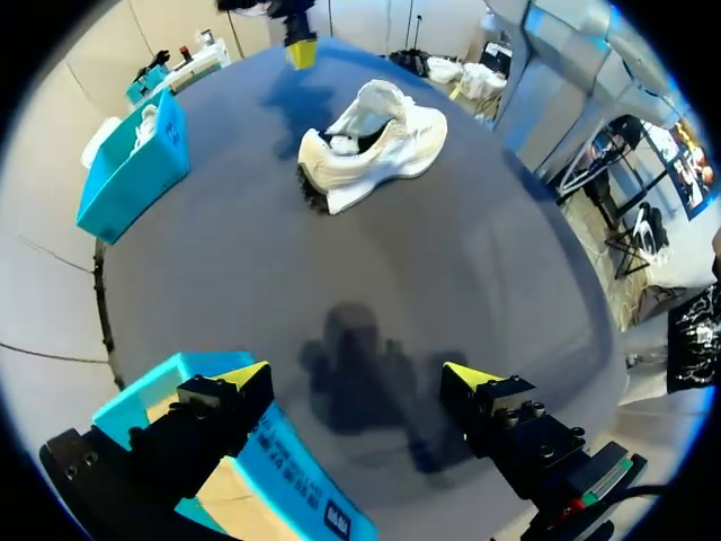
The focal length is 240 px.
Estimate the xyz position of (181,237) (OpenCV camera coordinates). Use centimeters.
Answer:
(-32.6, -7.2, 34.9)

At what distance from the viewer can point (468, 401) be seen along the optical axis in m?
0.077

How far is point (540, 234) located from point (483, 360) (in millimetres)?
257

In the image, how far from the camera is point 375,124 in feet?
1.075

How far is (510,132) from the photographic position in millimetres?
588

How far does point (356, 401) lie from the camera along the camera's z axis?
0.921 feet

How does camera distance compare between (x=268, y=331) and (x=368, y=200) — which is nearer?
(x=268, y=331)

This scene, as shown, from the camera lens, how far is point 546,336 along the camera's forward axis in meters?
0.294

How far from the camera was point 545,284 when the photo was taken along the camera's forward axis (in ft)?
1.040

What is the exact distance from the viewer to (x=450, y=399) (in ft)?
0.293

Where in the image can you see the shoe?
[377,140]

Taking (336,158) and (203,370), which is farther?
(336,158)

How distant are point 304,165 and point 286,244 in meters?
0.119

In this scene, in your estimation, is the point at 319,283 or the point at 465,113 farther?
the point at 465,113

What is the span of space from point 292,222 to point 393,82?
47.7 centimetres

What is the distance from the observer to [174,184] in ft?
1.247

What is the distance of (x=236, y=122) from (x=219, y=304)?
44.0cm

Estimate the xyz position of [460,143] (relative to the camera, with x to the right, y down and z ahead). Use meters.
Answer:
(0.207, -0.268, 0.397)
